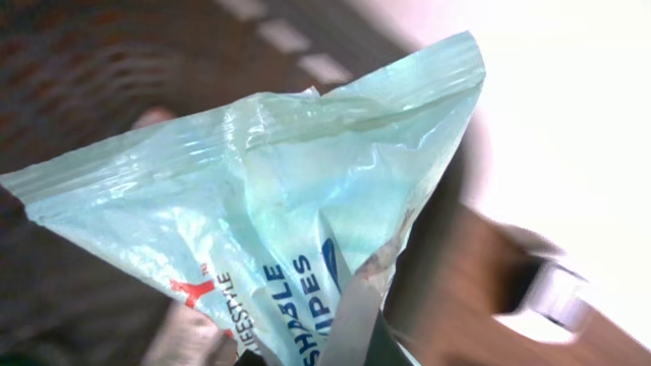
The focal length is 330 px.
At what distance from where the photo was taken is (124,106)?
339mm

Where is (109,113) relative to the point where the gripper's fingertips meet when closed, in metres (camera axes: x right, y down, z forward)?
(-0.219, -0.105, 0.235)

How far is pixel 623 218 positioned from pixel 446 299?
0.853 ft

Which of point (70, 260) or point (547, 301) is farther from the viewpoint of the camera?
point (547, 301)

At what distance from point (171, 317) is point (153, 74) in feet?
0.810

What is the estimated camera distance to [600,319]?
658 mm

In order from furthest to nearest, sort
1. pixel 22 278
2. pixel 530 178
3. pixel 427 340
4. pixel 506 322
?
pixel 506 322 → pixel 427 340 → pixel 530 178 → pixel 22 278

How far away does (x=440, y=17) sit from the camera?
0.326 m

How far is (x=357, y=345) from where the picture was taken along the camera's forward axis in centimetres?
6.3

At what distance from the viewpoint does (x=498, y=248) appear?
58.9 centimetres

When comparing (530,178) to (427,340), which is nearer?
(530,178)

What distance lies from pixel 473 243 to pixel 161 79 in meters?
0.525

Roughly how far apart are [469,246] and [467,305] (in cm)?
9.7

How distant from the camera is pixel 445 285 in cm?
52.8

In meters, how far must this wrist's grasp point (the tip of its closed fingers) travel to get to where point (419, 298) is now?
0.456

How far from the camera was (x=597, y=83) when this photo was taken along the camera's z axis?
30.8 centimetres

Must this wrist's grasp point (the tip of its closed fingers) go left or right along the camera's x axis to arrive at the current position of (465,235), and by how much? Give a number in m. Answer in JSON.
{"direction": "right", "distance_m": 0.238}

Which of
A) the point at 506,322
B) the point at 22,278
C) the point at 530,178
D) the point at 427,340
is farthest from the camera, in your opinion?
the point at 506,322

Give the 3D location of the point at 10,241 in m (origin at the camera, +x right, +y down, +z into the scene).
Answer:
(-0.293, 0.054, 0.303)

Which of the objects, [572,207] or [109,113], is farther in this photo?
[572,207]

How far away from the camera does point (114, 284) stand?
1.083 feet

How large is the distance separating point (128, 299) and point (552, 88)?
480mm

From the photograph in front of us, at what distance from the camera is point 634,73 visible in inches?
11.43

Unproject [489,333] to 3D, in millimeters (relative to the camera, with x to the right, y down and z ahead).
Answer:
(270, 250, 543)

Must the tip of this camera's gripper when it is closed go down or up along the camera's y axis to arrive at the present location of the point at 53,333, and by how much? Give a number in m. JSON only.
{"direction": "down", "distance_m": 0.107}

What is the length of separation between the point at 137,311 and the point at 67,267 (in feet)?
0.257

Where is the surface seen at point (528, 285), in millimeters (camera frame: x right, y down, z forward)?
(317, 160, 516)
